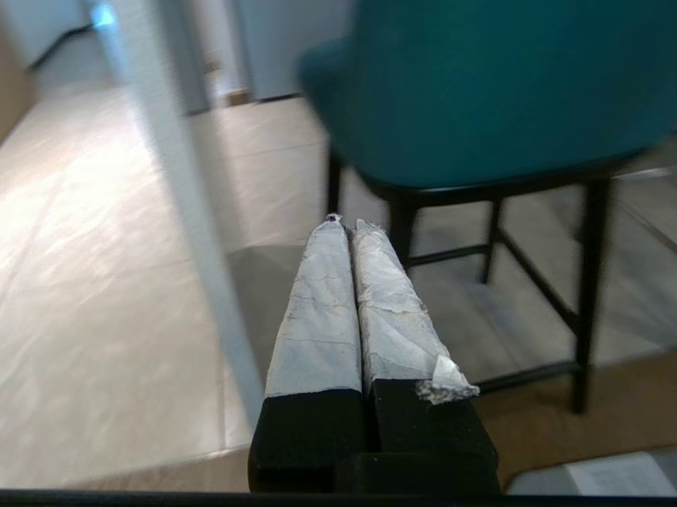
Q1. which is nearer, the spot at pixel (x=6, y=144) or the spot at pixel (x=517, y=251)
Answer in a sentence.
A1. Of the spot at pixel (x=6, y=144) and the spot at pixel (x=517, y=251), the lower depth value goes to the spot at pixel (x=517, y=251).

Q2. distance camera the spot at pixel (x=442, y=116)
Answer in a sentence.
A2. From where the picture was taken, the spot at pixel (x=442, y=116) is about 16.8 inches away.

Q3. Does the spot at pixel (x=13, y=127) appear deeper in the image than the spot at pixel (x=392, y=186)? (yes/no)
A3. yes

Q4. Say how far the spot at pixel (x=392, y=186) is from the spot at pixel (x=517, y=251). Reply in plain English.
A4. Straight-line distance, the spot at pixel (x=392, y=186) to the spot at pixel (x=517, y=251): 23.3 inches.

Q5. Compute the depth of the spot at pixel (x=400, y=103) in camera coordinates. Answer in a sentence.
A5. The spot at pixel (x=400, y=103) sits 16.7 inches from the camera.

Q6. How far is the spot at pixel (x=457, y=134) from me, looking through this camera? Answer in a sentence.
A6. The camera is separated from the spot at pixel (x=457, y=134) by 17.5 inches.

Q7. Say how far the spot at pixel (x=442, y=116) is from the spot at pixel (x=13, y=127). Answer in a sentence.
A7. Measured in 3D, the distance from the spot at pixel (x=442, y=116) to the spot at pixel (x=13, y=127) is 103.4 inches.

